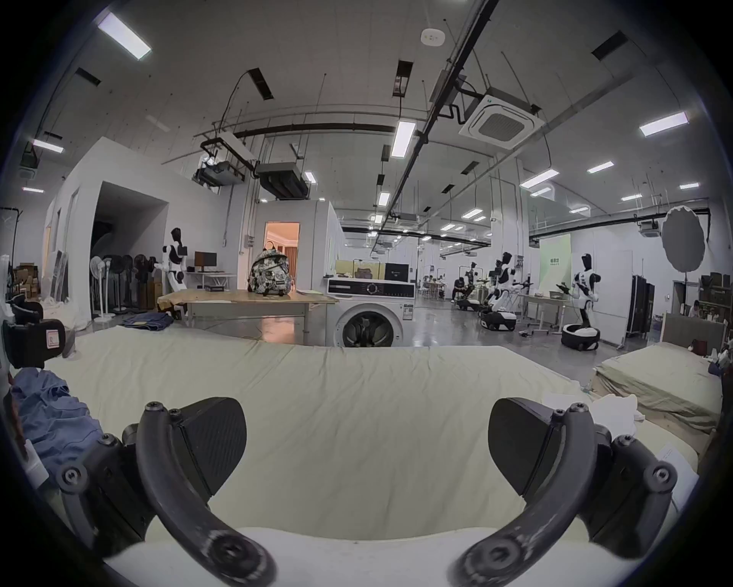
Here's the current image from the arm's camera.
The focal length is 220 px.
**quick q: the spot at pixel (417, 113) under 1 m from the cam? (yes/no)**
No.

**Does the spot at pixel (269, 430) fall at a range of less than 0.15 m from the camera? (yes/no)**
No.

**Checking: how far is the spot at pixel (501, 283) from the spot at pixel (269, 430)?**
4.48 m.

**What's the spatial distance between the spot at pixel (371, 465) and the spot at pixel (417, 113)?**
5.07 m.

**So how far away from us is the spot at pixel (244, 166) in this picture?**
4.94 m.

